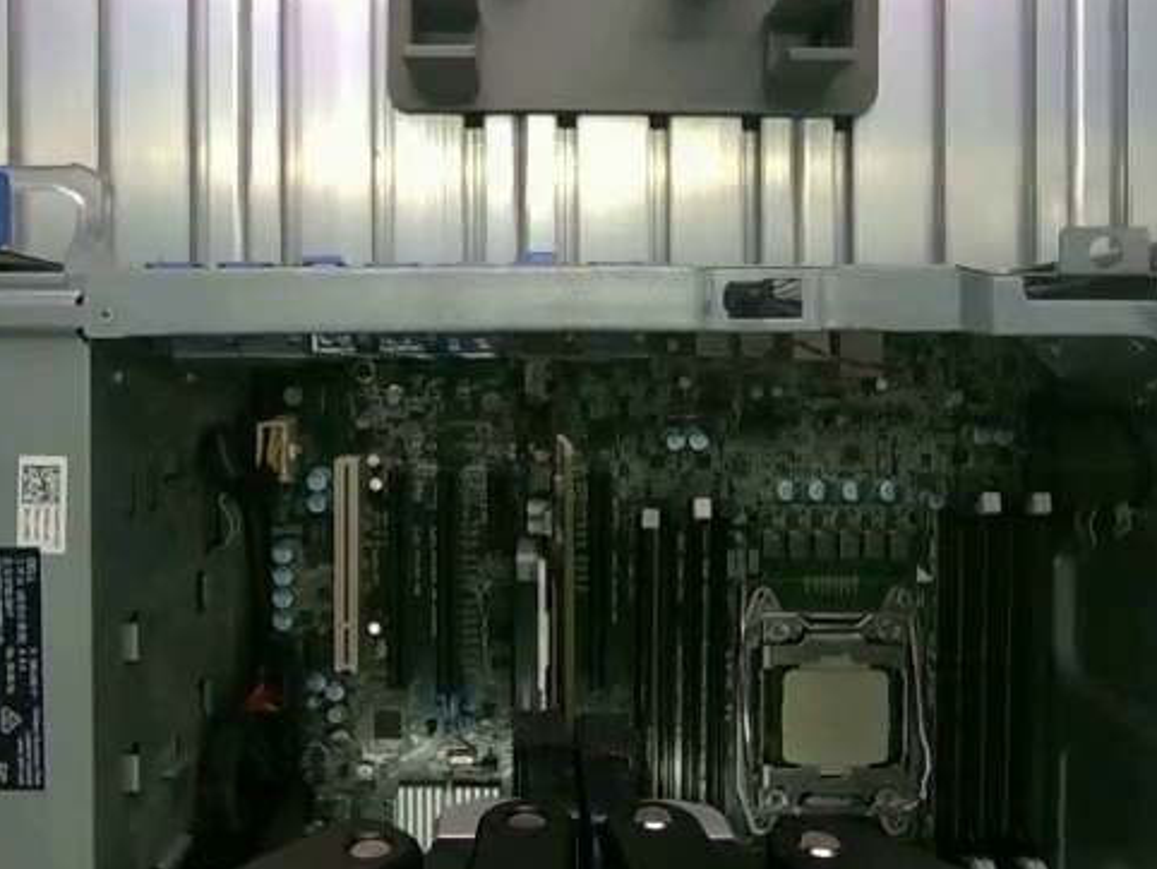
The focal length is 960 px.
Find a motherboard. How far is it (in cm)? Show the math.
Position in the image: (670, 534)
Endpoints: (261, 591), (946, 585)
Size in the image = √((946 − 261)² + (591 − 585)²) = 685 px
Physical size ≈ 28.1 cm
Depth = focal length × physical size ÷ size in the image = 960 × 28.1 ÷ 685 = 39.4 cm
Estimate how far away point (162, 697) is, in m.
0.297
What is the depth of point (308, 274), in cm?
24.0
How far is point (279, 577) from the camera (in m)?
0.384
